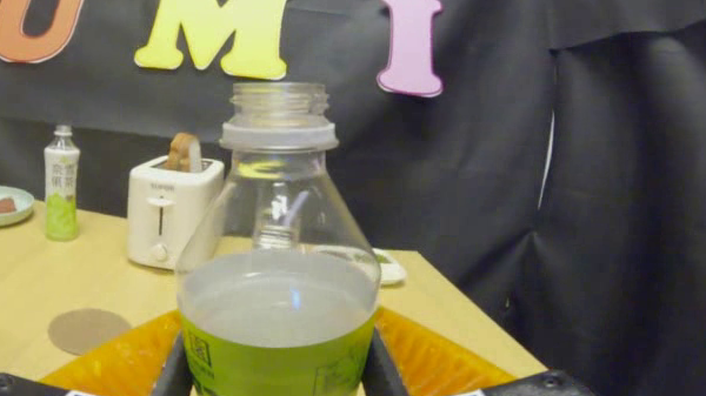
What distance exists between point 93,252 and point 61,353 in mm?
303

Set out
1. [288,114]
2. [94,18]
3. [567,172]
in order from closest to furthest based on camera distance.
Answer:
[288,114] < [94,18] < [567,172]

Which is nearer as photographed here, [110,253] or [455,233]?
[110,253]

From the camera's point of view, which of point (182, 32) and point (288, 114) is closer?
point (288, 114)

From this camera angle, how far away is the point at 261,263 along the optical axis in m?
0.098

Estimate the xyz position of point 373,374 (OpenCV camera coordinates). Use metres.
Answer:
(0.010, 0.068, 0.114)

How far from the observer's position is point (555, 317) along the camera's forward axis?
80.3 cm

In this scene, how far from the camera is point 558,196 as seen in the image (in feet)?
2.840

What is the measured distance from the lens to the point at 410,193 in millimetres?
870

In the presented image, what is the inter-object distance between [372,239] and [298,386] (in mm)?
779

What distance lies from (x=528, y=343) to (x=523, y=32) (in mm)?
933

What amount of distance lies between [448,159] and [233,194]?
821 mm

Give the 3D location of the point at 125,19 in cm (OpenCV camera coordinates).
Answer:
(-49.1, -45.1, 63.5)

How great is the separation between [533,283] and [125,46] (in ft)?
3.910

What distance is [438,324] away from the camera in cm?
48.8

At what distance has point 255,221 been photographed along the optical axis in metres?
0.101

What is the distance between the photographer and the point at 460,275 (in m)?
0.929

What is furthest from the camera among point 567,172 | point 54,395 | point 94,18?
point 567,172

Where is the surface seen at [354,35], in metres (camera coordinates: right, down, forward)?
(0.016, -0.414, 0.782)

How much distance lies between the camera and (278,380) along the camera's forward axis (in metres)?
0.097

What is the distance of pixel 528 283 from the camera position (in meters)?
0.916

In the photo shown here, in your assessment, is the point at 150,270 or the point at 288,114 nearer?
the point at 288,114

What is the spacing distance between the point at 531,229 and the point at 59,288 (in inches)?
40.23
